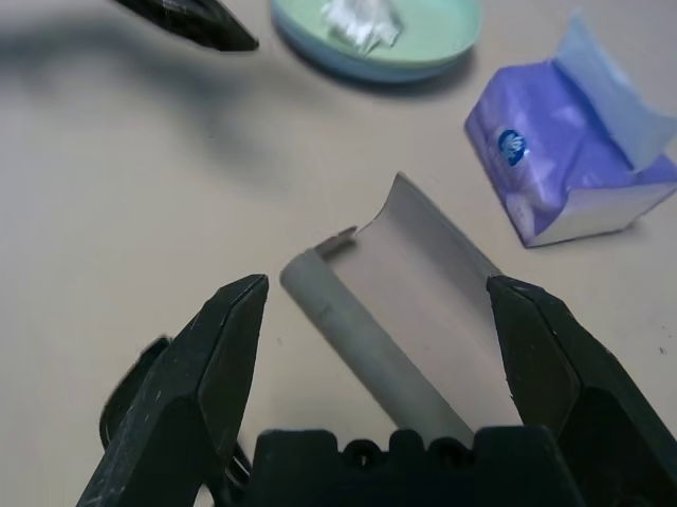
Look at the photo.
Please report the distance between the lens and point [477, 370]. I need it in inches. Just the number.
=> 9
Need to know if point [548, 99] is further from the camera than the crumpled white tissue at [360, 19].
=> No.
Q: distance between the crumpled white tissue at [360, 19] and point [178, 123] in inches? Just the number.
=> 7
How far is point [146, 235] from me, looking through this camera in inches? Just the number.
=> 9
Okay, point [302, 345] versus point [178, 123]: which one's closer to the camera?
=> point [302, 345]
